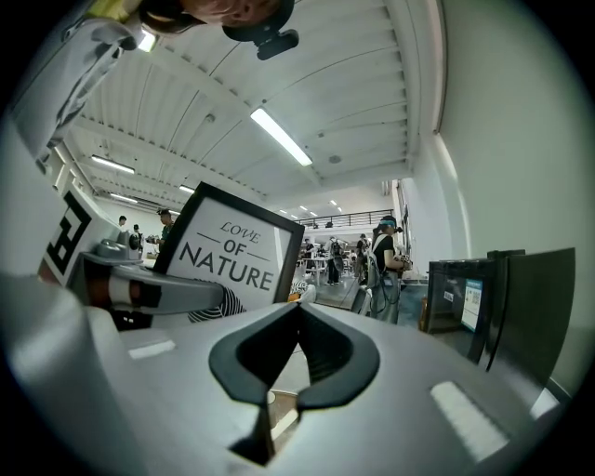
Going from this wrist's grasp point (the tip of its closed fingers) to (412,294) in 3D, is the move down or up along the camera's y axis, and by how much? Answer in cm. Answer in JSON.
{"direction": "down", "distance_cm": 51.7}

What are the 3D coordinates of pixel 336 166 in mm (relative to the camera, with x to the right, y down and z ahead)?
(701, -1380, 2620)

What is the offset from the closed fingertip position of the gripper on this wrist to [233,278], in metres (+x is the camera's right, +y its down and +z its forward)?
(-0.068, -0.005, 0.038)

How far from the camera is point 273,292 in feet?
0.525

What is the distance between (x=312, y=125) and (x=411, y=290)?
91.60 inches

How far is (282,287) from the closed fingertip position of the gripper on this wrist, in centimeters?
6.3

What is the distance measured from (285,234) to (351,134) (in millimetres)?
2308

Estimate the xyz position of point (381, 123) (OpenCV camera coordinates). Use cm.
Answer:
(110.5, -154.4, 147.0)

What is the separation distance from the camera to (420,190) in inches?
71.51

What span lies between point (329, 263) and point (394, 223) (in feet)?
8.367

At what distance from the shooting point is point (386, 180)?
2.447 meters

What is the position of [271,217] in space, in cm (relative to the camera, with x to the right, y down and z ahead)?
(-4.0, -2.5, 18.4)

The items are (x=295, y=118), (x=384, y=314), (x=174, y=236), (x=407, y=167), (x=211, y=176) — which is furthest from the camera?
(x=211, y=176)

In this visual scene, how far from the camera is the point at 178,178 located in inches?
110.25

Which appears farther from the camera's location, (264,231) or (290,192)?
(290,192)

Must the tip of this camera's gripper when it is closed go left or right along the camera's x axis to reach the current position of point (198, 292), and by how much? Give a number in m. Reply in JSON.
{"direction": "left", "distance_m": 0.085}

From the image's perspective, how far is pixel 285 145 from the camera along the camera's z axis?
1.680 m

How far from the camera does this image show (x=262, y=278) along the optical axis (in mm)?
160

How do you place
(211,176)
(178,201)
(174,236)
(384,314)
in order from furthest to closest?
(178,201)
(211,176)
(384,314)
(174,236)

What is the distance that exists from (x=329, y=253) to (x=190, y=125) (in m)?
4.028

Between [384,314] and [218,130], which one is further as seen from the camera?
[218,130]

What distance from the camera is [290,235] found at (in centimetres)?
19.1

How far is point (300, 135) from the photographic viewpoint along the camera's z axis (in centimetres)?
185.2

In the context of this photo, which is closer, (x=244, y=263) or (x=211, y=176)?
(x=244, y=263)

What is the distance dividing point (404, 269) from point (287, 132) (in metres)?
2.060

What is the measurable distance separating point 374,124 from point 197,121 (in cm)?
251.3

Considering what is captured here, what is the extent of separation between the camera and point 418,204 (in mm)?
2024
